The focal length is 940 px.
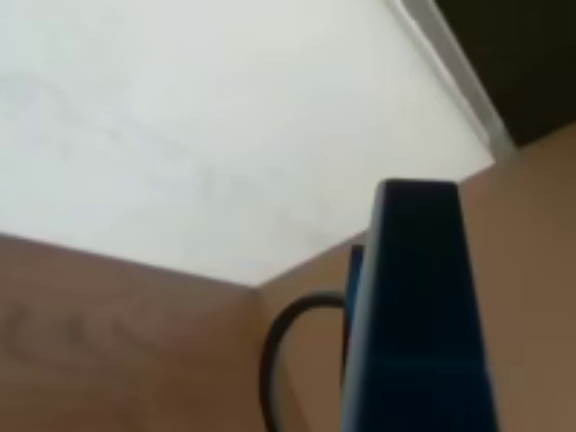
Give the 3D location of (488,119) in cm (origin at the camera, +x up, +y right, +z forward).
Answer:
(10.7, 22.3, 101.7)

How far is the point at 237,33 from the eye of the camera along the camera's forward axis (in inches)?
24.13

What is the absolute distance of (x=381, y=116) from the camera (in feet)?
2.774

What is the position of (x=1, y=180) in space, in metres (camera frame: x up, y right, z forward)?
(0.025, -0.198, 0.680)

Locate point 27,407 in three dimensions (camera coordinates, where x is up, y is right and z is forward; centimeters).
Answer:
(-13.8, -18.4, 69.5)

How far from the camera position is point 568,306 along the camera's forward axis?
1066 millimetres

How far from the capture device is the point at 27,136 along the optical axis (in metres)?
0.635

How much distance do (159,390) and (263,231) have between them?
8.81 inches

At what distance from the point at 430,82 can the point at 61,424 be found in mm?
410

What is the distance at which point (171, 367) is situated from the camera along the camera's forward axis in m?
0.924

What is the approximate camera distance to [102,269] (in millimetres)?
900

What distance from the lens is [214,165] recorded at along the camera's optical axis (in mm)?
800

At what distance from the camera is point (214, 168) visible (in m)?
0.807

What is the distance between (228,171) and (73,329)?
0.186 metres

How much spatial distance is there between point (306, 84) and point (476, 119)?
30.4 centimetres

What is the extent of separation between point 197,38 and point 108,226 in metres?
0.287

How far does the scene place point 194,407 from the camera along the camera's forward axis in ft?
3.047
